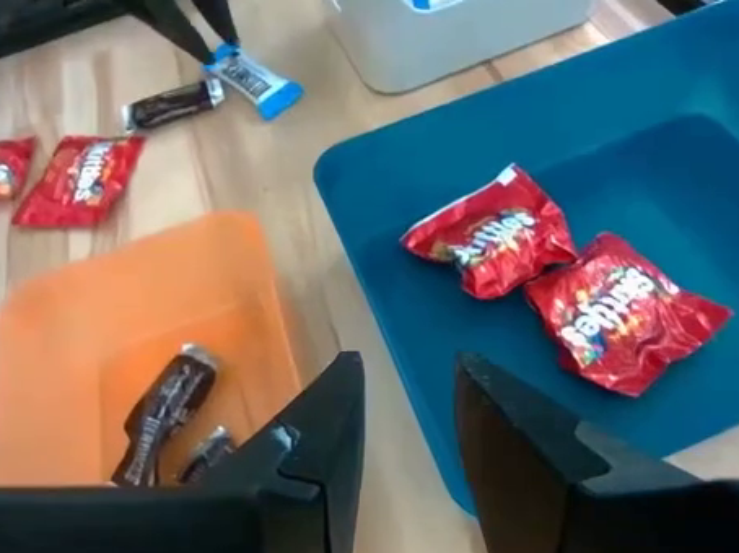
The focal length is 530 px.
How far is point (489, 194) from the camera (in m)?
0.299
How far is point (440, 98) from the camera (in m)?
0.363
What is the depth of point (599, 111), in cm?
30.0
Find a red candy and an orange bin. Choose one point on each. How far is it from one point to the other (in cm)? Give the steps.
Red candy: pixel (627, 324), depth ≈ 24.4 cm
Orange bin: pixel (96, 322), depth ≈ 27.7 cm
Difference in the image plane ≈ 26.2 cm
Depth difference = 27.7 - 24.4 = 3.3 cm
Total distance = √(difference in the image plane² + depth difference²) = √(26.2² + 3.3²) = 26.4 cm
